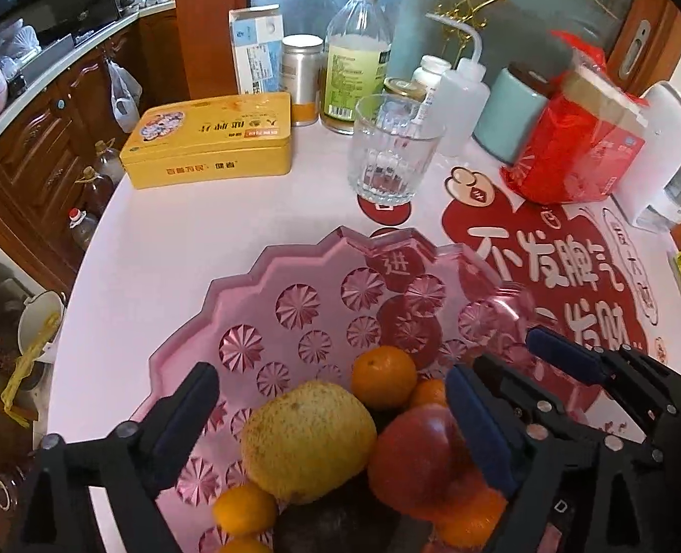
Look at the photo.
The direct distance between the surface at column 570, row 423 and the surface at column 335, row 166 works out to 31cm.
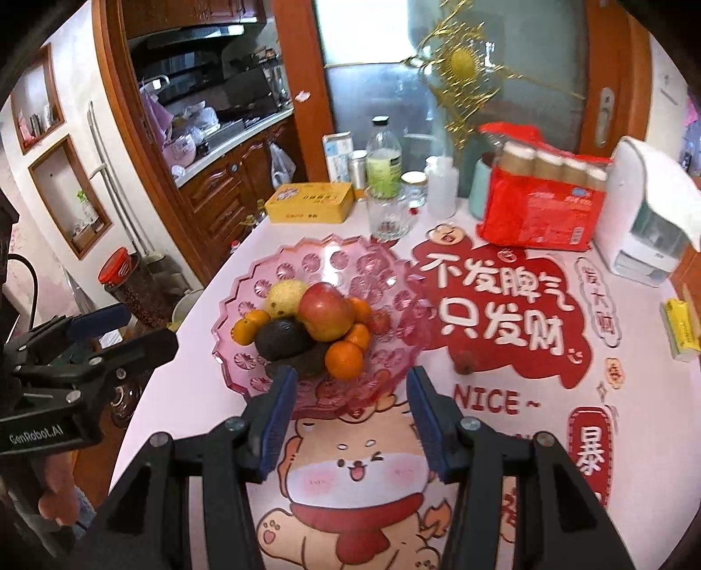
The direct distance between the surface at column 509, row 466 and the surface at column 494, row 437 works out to 1cm.
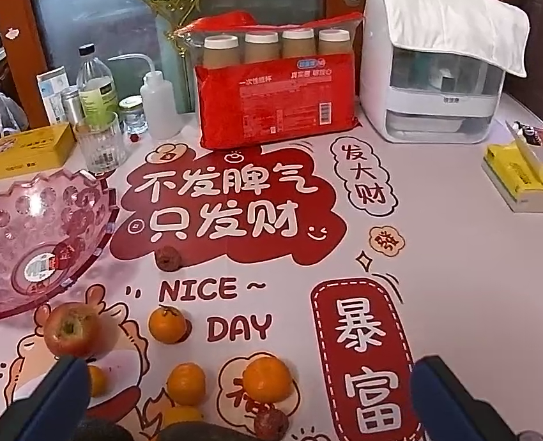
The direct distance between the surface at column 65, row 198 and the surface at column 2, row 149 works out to 30cm.
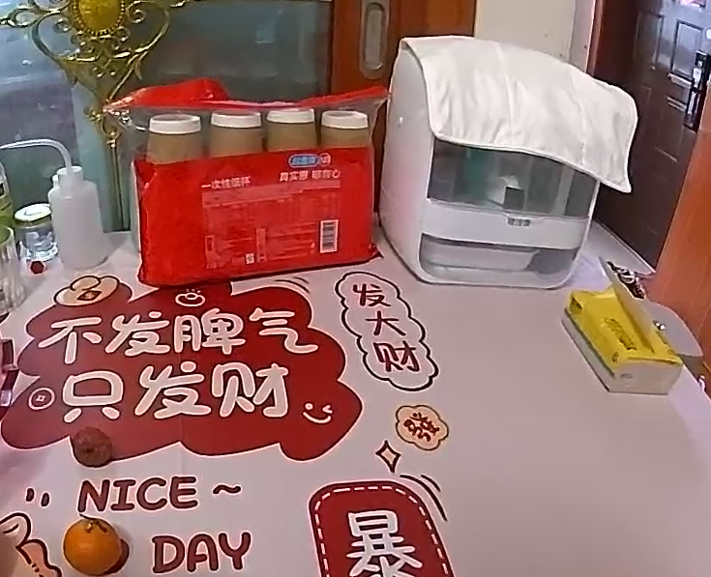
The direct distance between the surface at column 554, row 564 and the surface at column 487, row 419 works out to 16cm.
